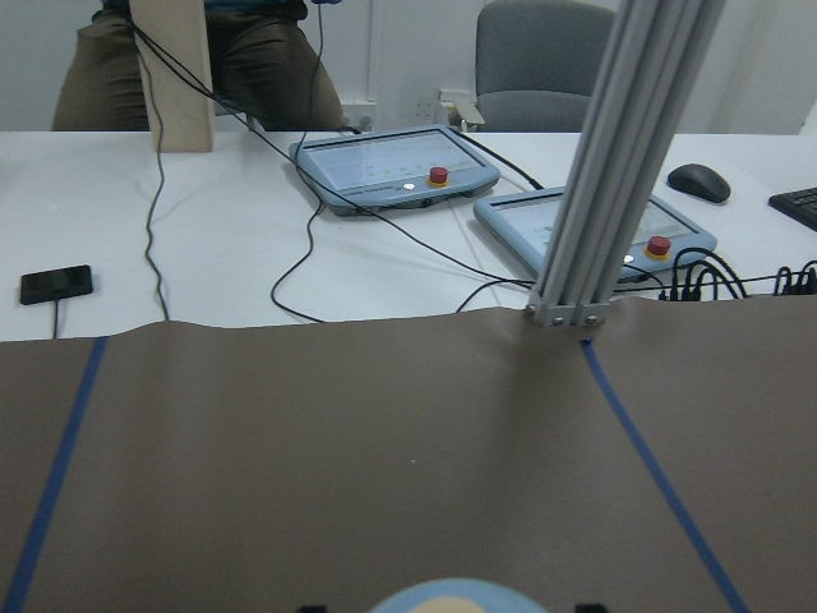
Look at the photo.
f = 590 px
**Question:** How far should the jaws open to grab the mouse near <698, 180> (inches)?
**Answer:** Approximately 2.3 inches

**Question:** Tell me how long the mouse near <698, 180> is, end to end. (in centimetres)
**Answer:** Approximately 10.1 centimetres

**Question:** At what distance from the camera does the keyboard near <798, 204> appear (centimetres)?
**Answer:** Approximately 97.7 centimetres

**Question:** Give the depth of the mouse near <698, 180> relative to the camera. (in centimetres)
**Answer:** Approximately 99.8 centimetres

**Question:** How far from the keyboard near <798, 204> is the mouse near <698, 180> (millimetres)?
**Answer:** Approximately 163 millimetres

